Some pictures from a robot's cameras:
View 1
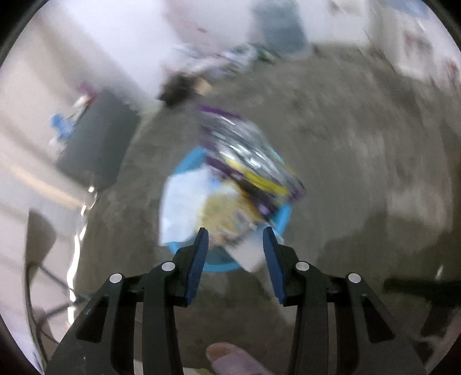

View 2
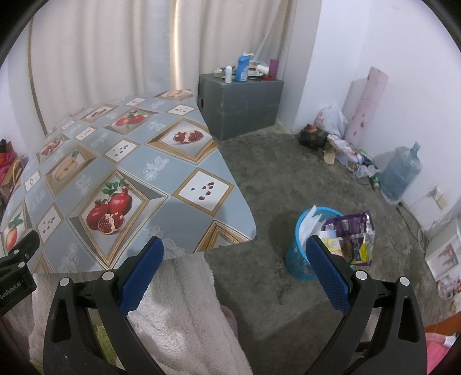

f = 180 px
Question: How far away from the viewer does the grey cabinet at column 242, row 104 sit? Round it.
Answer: Estimated at 1.05 meters.

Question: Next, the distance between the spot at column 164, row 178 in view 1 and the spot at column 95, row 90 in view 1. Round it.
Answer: Estimated: 0.82 meters.

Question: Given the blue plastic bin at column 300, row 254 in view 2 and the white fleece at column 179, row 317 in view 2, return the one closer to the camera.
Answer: The nearer one is the white fleece.

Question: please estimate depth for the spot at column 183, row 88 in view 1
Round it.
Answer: 0.87 meters from the camera.

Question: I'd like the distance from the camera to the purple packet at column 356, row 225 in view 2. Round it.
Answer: Looks like 0.44 meters.

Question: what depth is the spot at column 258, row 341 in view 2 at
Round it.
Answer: 0.43 meters from the camera.

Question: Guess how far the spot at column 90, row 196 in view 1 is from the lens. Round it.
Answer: Roughly 0.94 meters from the viewpoint.

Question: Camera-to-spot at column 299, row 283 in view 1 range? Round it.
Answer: Looks like 0.08 meters.

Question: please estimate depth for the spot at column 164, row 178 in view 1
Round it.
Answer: 0.71 meters, roughly.

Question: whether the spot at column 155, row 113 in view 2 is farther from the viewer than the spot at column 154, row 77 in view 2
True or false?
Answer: False

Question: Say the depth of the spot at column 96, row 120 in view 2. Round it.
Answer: Roughly 0.39 meters from the viewpoint.

